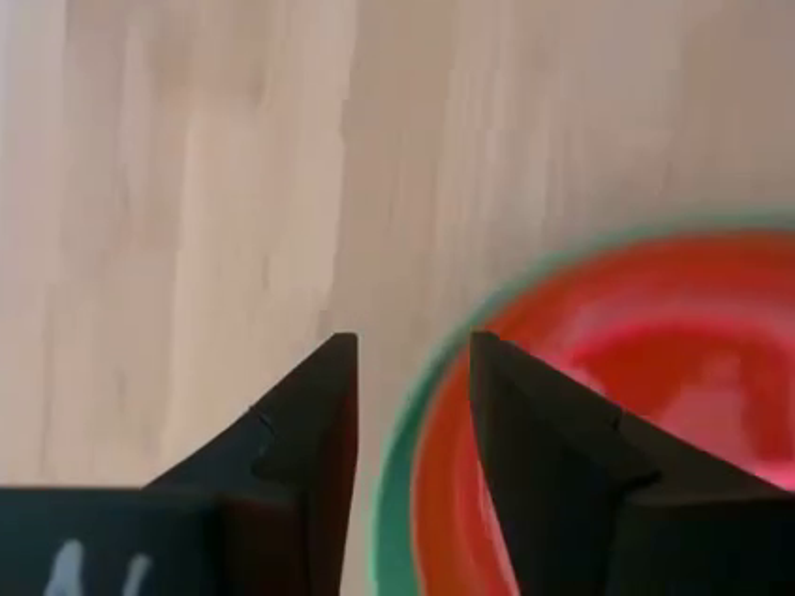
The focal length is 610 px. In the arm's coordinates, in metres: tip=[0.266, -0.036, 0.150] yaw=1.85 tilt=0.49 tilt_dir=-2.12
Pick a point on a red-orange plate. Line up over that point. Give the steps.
Red-orange plate: pixel (726, 343)
Spot straight below the gripper: (509, 309)
Offset right in the picture ~ 0.079 m
Offset up in the picture ~ -0.009 m
Picture right, in the arm's axes = (cos(yaw), sin(yaw)) = (cos(1.85), sin(1.85)) = (-0.276, 0.961)
Picture up, in the arm's axes = (-sin(yaw), cos(yaw)) = (-0.961, -0.276)
Move = offset right * picture right + offset up * picture up = 0.079 * (-0.276, 0.961) + (-0.009) * (-0.961, -0.276) = (-0.013, 0.078) m
Target = tip + move = (0.266, -0.036) + (-0.013, 0.078) = (0.253, 0.042) m
Distance to move = sqrt((-0.013)**2 + 0.078**2) = 0.079 m
Already lined up (within 0.02 m)? 0.079 >= 0.02, so no
